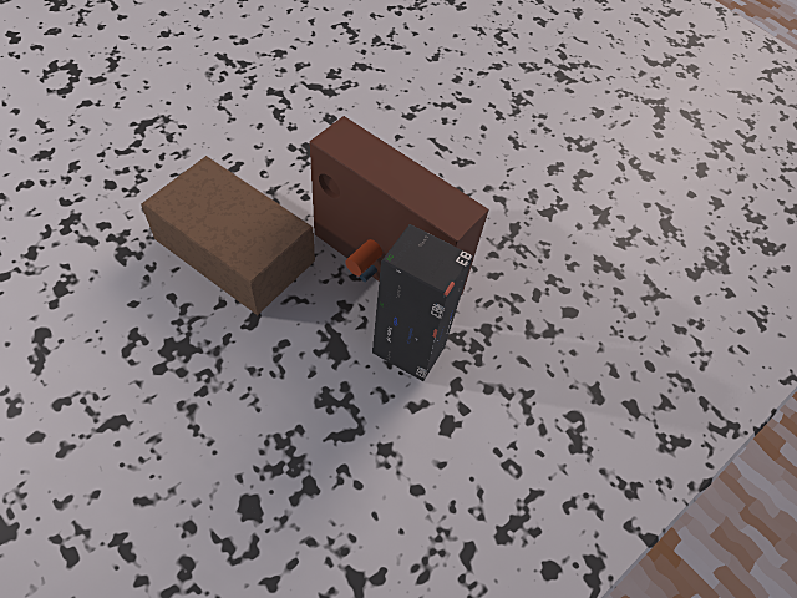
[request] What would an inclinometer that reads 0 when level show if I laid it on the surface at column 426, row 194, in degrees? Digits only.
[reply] 0
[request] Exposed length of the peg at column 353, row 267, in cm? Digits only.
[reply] 1.9
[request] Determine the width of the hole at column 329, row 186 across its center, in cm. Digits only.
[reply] 1.6
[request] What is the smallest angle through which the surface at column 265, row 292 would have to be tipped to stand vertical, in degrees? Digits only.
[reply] 0
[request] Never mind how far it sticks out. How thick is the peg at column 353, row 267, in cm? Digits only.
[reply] 1.2
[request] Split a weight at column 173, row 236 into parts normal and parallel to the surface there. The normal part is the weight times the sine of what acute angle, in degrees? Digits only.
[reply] 1
